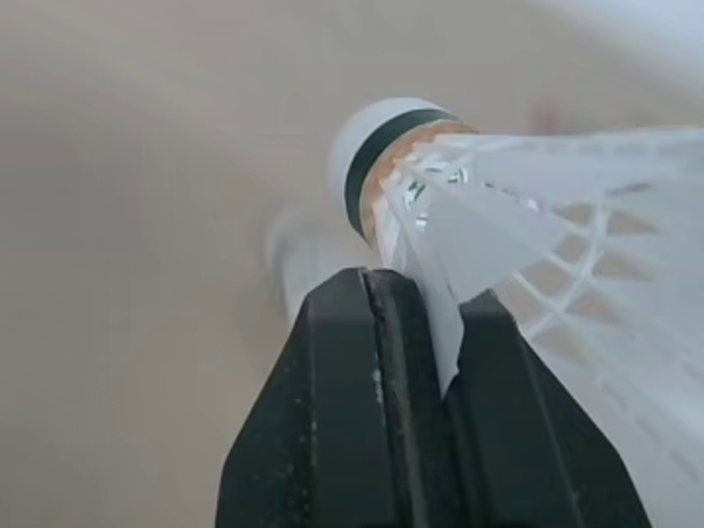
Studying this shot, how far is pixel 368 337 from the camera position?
0.231ft

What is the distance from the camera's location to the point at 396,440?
6.3 centimetres

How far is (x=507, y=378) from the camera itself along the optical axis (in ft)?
0.225

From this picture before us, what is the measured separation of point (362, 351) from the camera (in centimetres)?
6.9

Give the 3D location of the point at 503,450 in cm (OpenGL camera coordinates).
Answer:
(1.2, -1.5, -6.2)

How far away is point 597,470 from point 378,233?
1.76 inches

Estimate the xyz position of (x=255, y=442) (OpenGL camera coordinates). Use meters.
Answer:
(-0.008, -0.015, -0.065)

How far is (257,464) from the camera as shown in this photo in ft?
0.207

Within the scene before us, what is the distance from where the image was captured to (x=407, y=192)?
0.321 feet

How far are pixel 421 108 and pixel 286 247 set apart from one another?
6.31 inches

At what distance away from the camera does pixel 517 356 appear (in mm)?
71

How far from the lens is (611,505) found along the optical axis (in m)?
0.062

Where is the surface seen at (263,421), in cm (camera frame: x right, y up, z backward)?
(-0.8, -1.3, -6.7)

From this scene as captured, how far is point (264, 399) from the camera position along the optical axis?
0.069 metres
